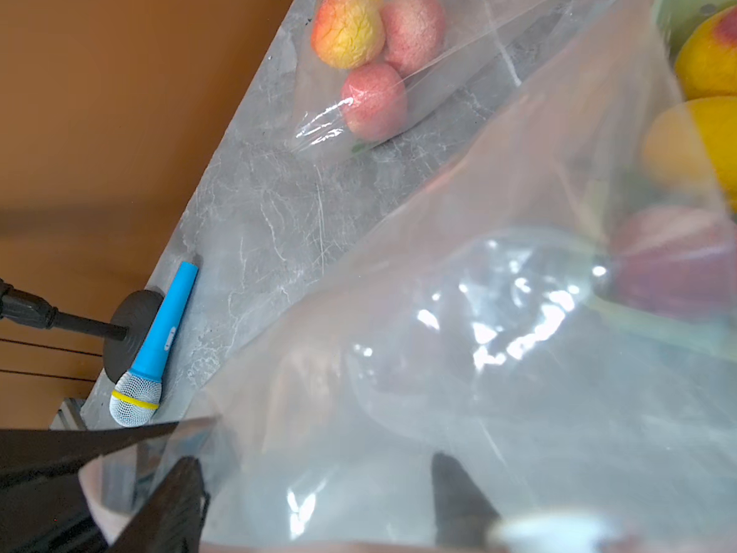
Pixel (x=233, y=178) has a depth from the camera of 0.51 metres.
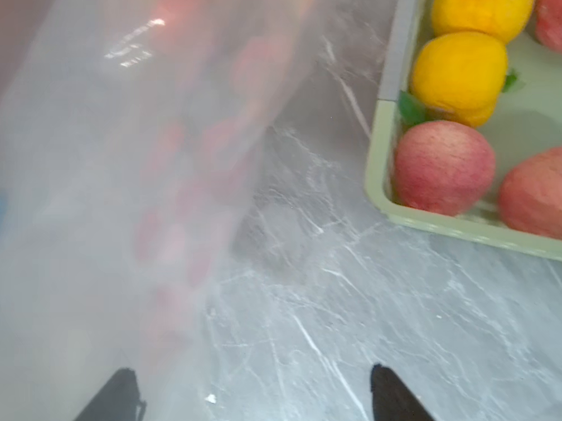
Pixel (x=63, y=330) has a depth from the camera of 0.35 metres.
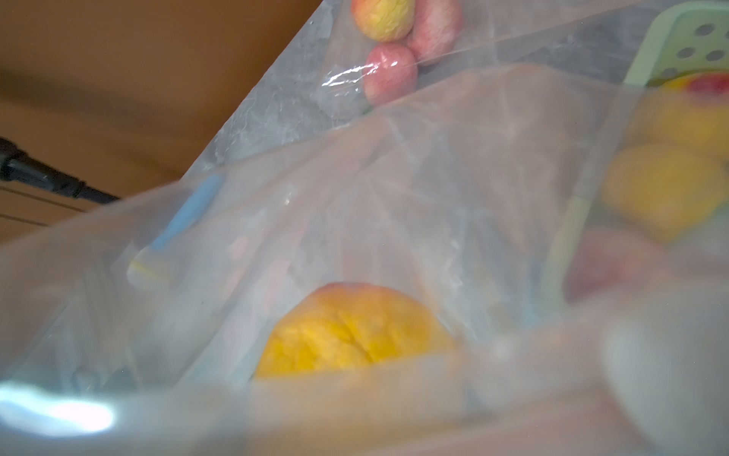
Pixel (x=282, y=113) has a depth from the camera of 0.39 metres.
